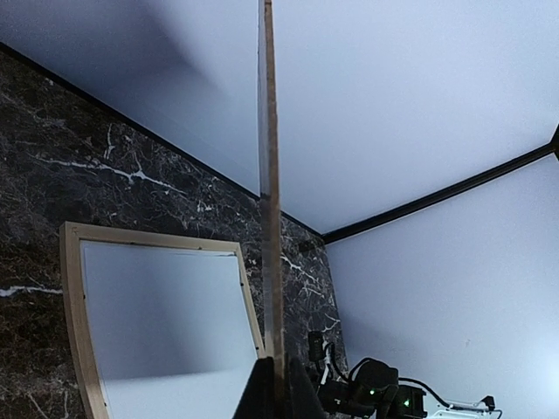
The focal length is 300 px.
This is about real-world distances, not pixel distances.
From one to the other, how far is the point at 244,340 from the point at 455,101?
667 millimetres

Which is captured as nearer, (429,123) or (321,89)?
(321,89)

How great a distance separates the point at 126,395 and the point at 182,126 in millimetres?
453

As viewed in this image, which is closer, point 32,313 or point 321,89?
point 32,313

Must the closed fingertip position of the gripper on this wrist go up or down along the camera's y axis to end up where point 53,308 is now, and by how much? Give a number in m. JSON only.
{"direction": "down", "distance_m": 0.056}

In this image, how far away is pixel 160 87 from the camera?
442 mm

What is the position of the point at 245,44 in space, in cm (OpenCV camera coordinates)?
(-4.0, -25.1, 40.5)

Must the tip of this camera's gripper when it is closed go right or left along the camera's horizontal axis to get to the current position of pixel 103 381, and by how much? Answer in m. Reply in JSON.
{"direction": "left", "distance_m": 0.200}

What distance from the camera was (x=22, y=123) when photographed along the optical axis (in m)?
0.285

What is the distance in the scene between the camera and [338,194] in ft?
2.812

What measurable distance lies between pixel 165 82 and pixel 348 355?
0.976 metres

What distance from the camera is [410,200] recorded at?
978 millimetres

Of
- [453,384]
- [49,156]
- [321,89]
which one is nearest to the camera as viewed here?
[49,156]

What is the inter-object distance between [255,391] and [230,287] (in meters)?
0.479

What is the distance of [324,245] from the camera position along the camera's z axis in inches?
41.35

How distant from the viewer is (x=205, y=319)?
0.452 meters

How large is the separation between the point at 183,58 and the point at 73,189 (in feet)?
0.822

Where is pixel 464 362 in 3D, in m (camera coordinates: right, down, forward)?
(0.608, 0.480, 0.727)

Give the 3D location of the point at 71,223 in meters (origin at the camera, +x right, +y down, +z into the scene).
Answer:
(-0.250, 0.015, 0.315)

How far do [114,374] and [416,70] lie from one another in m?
0.679

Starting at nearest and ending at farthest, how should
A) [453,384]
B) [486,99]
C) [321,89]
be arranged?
[321,89], [486,99], [453,384]

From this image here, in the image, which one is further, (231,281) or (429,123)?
(429,123)

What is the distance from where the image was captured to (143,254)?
40.0cm

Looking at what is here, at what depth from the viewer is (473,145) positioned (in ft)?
2.332

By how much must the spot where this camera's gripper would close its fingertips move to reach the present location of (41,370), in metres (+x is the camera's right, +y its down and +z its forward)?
(-0.245, 0.114, 0.126)

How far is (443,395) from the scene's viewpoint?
0.720 meters

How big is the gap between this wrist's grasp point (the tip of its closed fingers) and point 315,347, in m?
0.443
